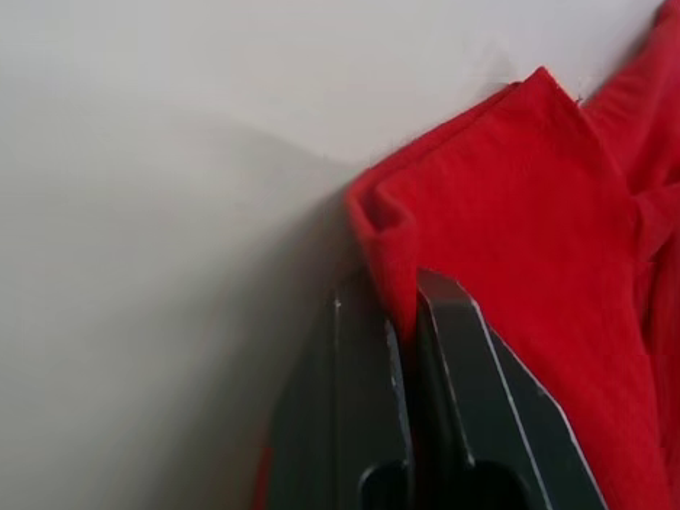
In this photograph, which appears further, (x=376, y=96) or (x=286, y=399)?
(x=376, y=96)

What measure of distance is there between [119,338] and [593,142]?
0.117 m

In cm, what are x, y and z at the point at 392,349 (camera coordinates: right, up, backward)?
(0.6, -1.1, -6.9)

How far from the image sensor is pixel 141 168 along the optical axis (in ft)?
0.257

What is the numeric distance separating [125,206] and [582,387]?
3.67 inches

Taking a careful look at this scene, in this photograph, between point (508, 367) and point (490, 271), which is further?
point (490, 271)

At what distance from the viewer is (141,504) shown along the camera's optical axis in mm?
76

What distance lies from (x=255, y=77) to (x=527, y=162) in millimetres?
67

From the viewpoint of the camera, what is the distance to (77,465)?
71 millimetres

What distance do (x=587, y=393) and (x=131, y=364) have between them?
89 millimetres

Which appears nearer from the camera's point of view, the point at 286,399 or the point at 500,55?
the point at 286,399

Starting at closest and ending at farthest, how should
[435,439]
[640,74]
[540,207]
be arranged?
[435,439] < [540,207] < [640,74]

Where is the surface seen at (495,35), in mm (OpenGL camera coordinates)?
(36, 51, -132)

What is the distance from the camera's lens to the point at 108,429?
0.242 ft

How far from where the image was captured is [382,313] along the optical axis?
0.245ft

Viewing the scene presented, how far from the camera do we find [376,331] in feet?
0.234

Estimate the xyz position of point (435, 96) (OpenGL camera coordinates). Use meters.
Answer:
(0.019, 0.033, -0.117)

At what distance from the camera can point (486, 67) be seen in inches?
5.05

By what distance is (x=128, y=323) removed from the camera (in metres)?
0.076

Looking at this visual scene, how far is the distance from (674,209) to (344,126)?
0.129 metres

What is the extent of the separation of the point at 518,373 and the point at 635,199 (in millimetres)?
114

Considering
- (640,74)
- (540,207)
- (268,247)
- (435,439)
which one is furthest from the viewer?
(640,74)

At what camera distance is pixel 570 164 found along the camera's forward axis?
0.134 metres
